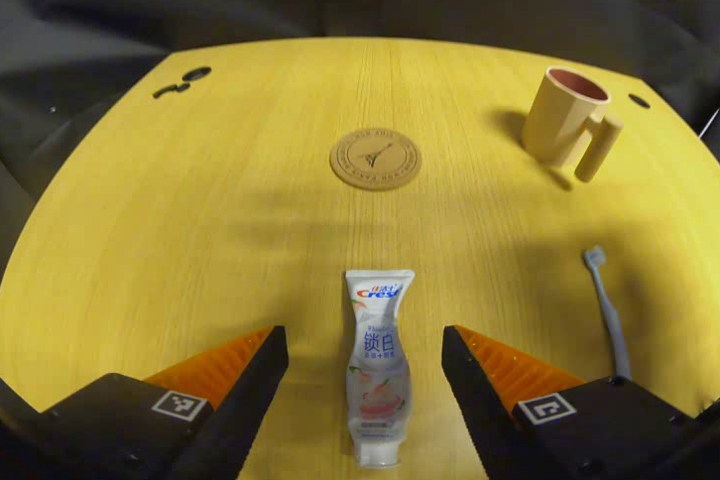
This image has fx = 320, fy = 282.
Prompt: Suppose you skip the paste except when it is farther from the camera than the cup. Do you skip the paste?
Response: yes

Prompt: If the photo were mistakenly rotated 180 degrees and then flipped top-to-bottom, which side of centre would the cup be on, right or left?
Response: left

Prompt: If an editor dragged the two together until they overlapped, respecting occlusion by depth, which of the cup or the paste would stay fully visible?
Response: the paste

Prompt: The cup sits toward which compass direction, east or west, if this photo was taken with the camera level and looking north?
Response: east

